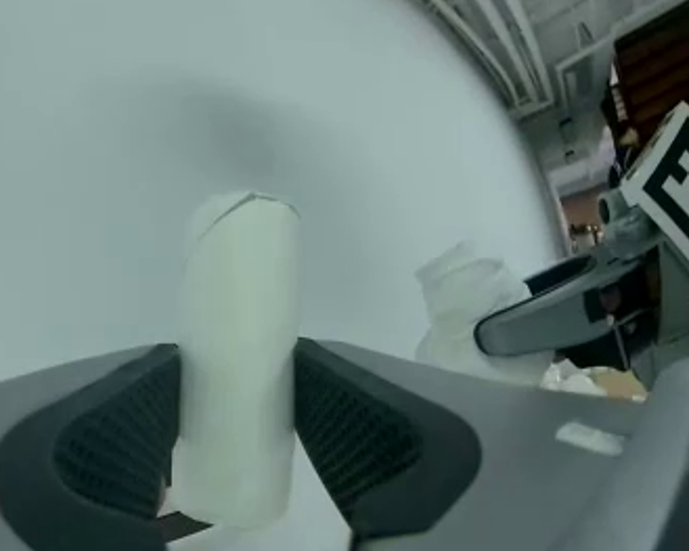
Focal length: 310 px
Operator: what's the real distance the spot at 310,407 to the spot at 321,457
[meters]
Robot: approx. 0.019 m
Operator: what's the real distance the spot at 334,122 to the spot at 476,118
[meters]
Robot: approx. 1.342 m
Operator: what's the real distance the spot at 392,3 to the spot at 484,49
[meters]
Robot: approx. 1.709 m
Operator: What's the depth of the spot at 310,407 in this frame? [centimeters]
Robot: approx. 12.0 cm
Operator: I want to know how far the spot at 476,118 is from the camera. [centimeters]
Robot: approx. 152.4 cm
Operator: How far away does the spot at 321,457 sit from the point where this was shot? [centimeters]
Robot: approx. 11.6 cm
